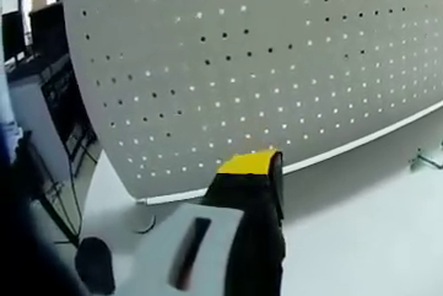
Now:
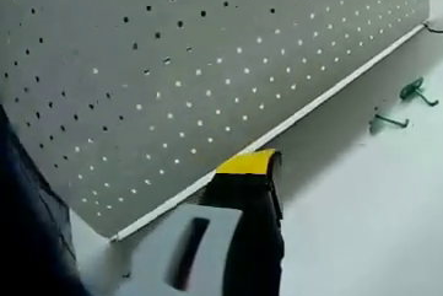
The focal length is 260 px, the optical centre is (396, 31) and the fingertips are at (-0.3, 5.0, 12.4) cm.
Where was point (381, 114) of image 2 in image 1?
[422, 155]
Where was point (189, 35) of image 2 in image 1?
[255, 64]
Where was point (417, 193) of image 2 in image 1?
[441, 222]
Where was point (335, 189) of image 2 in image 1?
[369, 210]
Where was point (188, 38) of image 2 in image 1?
[253, 67]
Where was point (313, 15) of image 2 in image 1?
[378, 64]
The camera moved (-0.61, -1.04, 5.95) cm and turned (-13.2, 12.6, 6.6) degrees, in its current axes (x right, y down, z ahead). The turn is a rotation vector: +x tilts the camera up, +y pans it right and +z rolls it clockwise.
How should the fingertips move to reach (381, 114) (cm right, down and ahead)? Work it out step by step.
Match in image 1: (422, 155)
Lens distortion: too large to triangulate
Depth ≈ 32.8 cm
Right of the camera ≈ -2.0 cm
Down from the camera ≈ 10.9 cm
Offset = (right, down, depth) - fingertips = (-2.0, 10.9, 32.8) - (-0.3, 5.0, 12.4) = (-1.7, 5.9, 20.4) cm
Between the fingers? no
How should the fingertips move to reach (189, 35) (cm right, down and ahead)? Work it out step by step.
Match in image 1: (255, 64)
Lens distortion: too large to triangulate
Depth ≈ 18.6 cm
Right of the camera ≈ -19.3 cm
Down from the camera ≈ 0.3 cm
Offset = (right, down, depth) - fingertips = (-19.3, 0.3, 18.6) - (-0.3, 5.0, 12.4) = (-19.0, -4.7, 6.2) cm
Between the fingers? no
